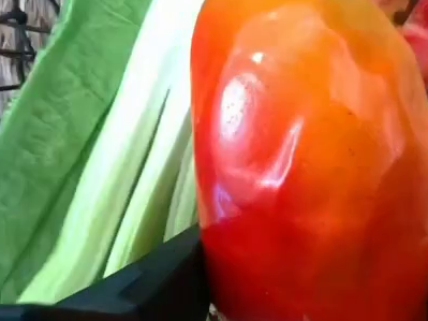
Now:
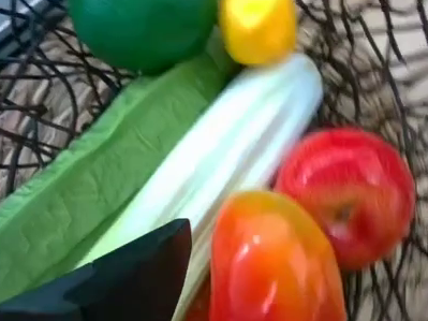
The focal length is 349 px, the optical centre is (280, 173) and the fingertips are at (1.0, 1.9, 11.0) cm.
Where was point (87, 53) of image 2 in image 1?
out of view
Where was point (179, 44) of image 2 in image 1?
out of view
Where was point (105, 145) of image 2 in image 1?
[70, 31]
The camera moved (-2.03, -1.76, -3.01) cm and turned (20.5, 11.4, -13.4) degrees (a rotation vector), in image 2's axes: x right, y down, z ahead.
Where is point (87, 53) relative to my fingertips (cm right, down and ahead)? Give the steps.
In image 1: out of view, so can't triangulate
Estimated depth ≈ 25.7 cm
Right of the camera ≈ -14.4 cm
Down from the camera ≈ -9.0 cm
From the fingertips = (right, down, depth) − fingertips = (-14.4, -9.0, 25.7) − (1.0, 1.9, 11.0) = (-15.4, -10.9, 14.7) cm
Is that point where the fingertips would close? no
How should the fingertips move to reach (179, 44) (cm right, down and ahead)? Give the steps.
In image 1: out of view, so can't triangulate
Estimated depth ≈ 19.8 cm
Right of the camera = (x − centre x) × depth ÷ focal length = (179 − 280) × 19.8 ÷ 349 = -5.7 cm
Down from the camera = (y − centre y) × depth ÷ focal length = (44 − 173) × 19.8 ÷ 349 = -7.3 cm
From the fingertips = (right, down, depth) − fingertips = (-5.7, -7.3, 19.8) − (1.0, 1.9, 11.0) = (-6.7, -9.2, 8.8) cm
Is that point where the fingertips would close? no
